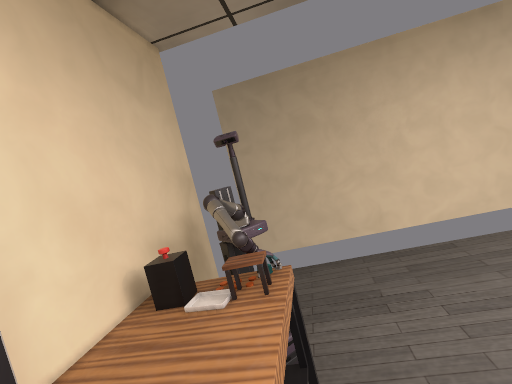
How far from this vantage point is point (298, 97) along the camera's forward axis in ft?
14.401

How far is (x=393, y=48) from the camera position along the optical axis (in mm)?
4099

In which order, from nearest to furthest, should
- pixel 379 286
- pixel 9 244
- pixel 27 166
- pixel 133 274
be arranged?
pixel 9 244, pixel 27 166, pixel 133 274, pixel 379 286

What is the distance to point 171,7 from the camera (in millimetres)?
2061

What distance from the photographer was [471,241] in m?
3.326

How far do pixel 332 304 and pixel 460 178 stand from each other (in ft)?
9.401

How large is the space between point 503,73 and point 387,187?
2.056 meters

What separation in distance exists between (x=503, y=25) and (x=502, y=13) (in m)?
0.150

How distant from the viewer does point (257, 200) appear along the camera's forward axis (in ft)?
15.363

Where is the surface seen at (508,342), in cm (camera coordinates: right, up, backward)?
(151.6, -90.4, -178.2)

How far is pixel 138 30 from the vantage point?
224.3cm

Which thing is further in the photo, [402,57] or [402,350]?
[402,57]

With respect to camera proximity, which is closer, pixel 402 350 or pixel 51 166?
pixel 51 166

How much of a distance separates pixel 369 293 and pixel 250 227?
152.2 cm

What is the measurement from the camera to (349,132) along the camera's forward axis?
4328mm

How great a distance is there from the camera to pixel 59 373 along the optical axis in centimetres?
107.9

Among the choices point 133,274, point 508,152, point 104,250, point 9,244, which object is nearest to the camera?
point 9,244

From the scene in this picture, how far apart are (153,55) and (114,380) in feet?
7.686

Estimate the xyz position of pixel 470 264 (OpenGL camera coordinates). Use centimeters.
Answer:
(203.9, -68.9, -282.2)

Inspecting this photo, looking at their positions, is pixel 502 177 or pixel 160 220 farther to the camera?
pixel 502 177

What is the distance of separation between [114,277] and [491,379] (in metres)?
2.022

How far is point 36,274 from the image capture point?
42.50 inches

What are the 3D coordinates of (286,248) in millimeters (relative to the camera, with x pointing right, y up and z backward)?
(483, -894, -4698)
